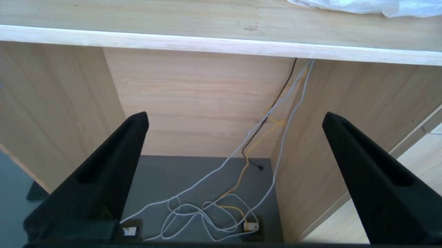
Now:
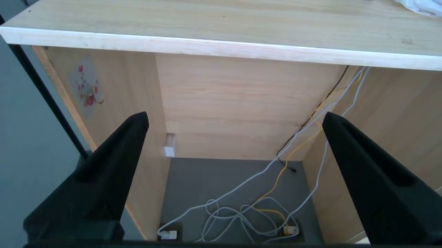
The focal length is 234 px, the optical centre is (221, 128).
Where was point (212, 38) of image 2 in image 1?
[21, 20]
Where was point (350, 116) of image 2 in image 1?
[299, 111]
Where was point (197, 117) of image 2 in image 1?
[156, 114]
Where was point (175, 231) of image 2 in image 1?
[134, 228]
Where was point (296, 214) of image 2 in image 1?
[257, 211]
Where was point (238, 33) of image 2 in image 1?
[58, 17]
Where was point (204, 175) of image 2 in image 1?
[169, 172]
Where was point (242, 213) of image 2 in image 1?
[203, 210]
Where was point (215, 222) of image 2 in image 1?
[175, 218]
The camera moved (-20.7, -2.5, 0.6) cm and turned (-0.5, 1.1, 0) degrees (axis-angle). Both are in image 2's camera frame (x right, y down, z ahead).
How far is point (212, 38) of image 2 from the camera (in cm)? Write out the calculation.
In image 1: (21, 20)
Lens distortion: small
Without the rotation = (21, 20) rotated by (0.5, -1.1, 0) degrees = (12, 16)
Shift in x = 12 − 212 = -200 px
Pixels from centre = 12 − 221 = -209 px
Depth = (focal length × move right − pixels from centre × move ahead) / shift = (234 × (-20.7) − (-209) × 0.6) / (-200) = (-4843.8 − (-125.4)) / (-200) = -4718.4 / (-200) = 23.6 cm
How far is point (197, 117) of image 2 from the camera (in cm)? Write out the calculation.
In image 1: (156, 114)
Lens distortion: small
Without the rotation = (156, 114) rotated by (0.5, -1.1, 0) degrees = (151, 112)
Shift in x = 151 − 197 = -46 px
Pixels from centre = 151 − 221 = -70 px
Depth = (focal length × move right − pixels from centre × move ahead) / shift = (234 × (-20.7) − (-70) × 0.6) / (-46) = (-4843.8 − (-42)) / (-46) = -4801.8 / (-46) = 104.4 cm
